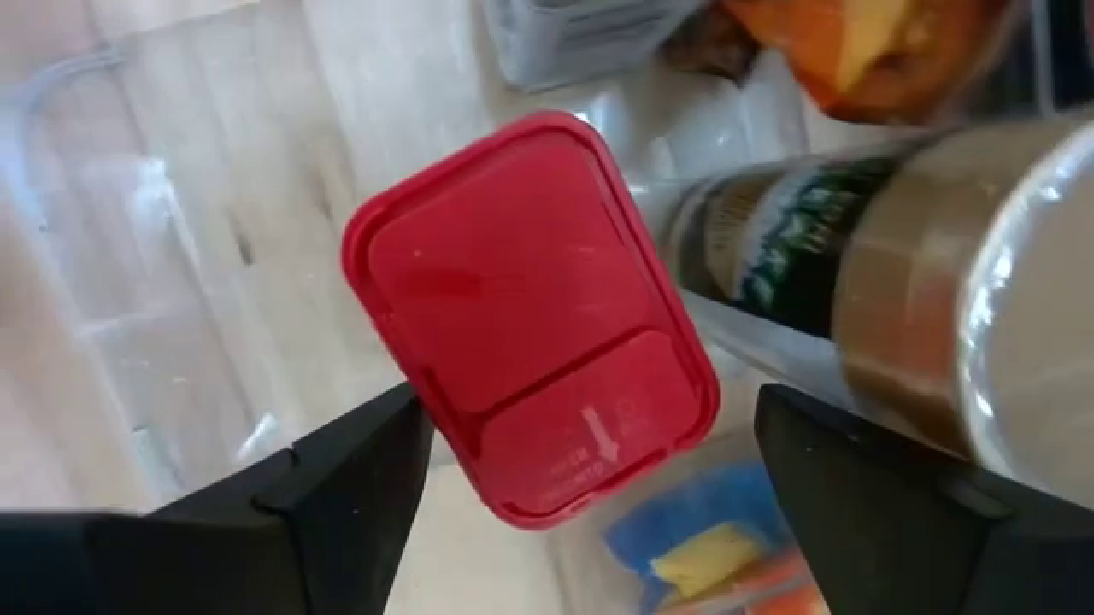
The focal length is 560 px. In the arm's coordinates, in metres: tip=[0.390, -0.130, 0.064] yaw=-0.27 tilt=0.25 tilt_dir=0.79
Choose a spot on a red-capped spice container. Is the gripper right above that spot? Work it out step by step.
Red-capped spice container: pixel (532, 316)
Spot straight below the gripper: (601, 404)
Offset right in the image ≈ -0.015 m
Offset up in the image ≈ 0.020 m
Image right, in the arm's axes = (cos(yaw), sin(yaw)) = (cos(-0.27), sin(-0.27)) = (0.964, -0.267)
Image up, in the arm's axes = (-sin(yaw), cos(yaw)) = (0.267, 0.964)
Move = offset right × image right + offset up × image up = -0.015 × (0.964, -0.267) + 0.020 × (0.267, 0.964) = (-0.009, 0.023) m
Goal = tip + move = (0.390, -0.130) + (-0.009, 0.023) = (0.381, -0.107) m
Length of the move = √((-0.009)² + 0.023²) = 0.025 m
Lined up (within 0.02 m)? 0.025 ≥ 0.02, so no
